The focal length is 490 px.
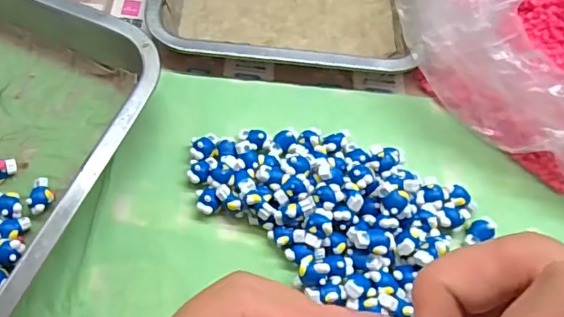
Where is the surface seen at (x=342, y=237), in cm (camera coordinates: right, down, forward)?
(3.3, 4.6, 29.9)

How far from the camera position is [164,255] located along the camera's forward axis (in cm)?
28.7

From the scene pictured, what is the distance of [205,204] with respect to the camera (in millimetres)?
294

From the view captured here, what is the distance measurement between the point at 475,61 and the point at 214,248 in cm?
20.1

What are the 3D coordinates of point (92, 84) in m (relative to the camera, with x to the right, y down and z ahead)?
(-0.136, -0.053, 0.329)

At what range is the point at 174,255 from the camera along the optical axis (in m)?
0.288

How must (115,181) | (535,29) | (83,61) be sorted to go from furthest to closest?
(535,29), (83,61), (115,181)

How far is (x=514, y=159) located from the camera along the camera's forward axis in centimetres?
36.0

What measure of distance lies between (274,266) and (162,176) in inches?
3.51

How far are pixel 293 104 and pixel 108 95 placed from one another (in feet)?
0.430

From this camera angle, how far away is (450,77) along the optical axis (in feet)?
1.126

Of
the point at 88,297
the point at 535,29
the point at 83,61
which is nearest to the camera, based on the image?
the point at 88,297

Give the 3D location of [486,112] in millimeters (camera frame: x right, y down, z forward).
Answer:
(130, -31, 345)

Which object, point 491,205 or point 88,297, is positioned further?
point 491,205

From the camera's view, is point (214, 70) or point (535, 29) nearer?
point (214, 70)

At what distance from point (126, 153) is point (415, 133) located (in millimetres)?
200

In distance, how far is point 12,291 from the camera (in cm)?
21.9

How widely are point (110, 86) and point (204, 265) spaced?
14.4 centimetres

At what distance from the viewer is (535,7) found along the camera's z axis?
0.421 metres

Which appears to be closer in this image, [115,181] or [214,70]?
[115,181]

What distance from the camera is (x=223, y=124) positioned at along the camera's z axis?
1.087 ft

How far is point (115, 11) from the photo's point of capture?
1.205 ft

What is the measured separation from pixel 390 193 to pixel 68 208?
185 mm
